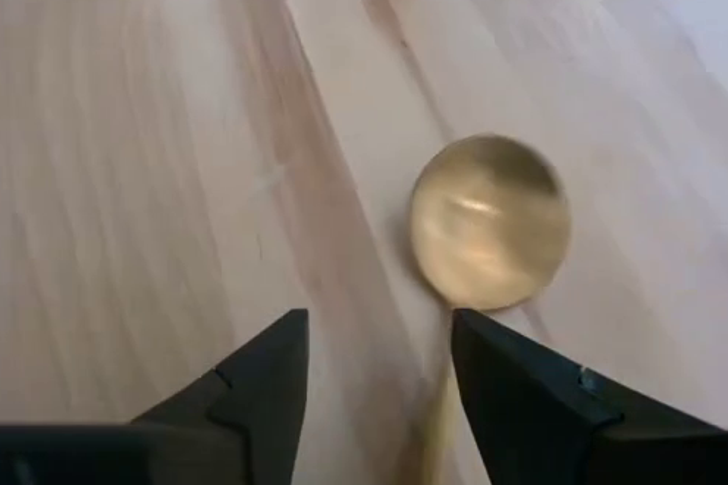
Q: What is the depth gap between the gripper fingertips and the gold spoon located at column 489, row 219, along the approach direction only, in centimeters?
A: About 3.9 cm, forward only.
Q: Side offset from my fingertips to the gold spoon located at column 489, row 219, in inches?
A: I'd say 1.4 in right.
